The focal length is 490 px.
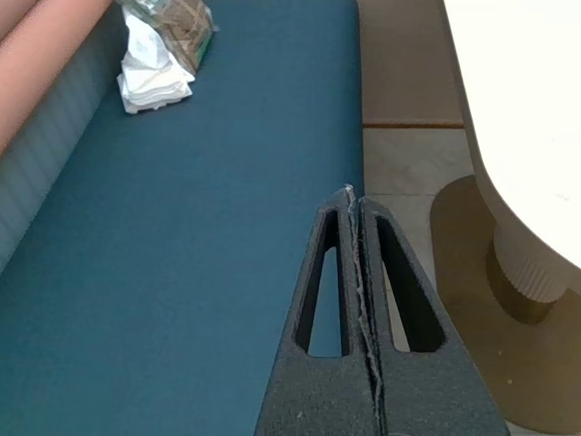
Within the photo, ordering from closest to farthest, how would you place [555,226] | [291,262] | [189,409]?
1. [555,226]
2. [189,409]
3. [291,262]

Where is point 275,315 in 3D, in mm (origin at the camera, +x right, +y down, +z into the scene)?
(-17, 115, 581)

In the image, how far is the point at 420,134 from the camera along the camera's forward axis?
1.548 m

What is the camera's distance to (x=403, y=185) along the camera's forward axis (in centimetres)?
140.1

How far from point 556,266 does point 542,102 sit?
0.563ft

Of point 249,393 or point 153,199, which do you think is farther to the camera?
point 153,199

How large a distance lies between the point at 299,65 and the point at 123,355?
0.658 metres

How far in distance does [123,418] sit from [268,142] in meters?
0.466

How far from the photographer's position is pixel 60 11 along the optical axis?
766 mm

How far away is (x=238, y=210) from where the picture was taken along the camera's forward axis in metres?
0.703

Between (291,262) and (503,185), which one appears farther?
(291,262)

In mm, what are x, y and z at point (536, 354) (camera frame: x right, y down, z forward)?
(504, 279, 983)

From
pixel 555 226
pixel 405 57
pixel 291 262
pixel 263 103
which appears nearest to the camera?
pixel 555 226

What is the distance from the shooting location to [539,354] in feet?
3.222

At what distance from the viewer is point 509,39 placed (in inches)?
18.75

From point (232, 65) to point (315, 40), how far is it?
193 mm

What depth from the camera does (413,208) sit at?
4.391 feet

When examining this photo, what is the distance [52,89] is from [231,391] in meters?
0.552

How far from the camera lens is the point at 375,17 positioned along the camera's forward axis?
135.3 centimetres

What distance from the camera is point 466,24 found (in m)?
0.498

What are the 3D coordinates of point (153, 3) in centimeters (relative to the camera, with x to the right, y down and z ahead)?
(-25.2, -39.7, 92.6)

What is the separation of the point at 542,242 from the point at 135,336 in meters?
0.447

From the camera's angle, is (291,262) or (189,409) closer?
(189,409)
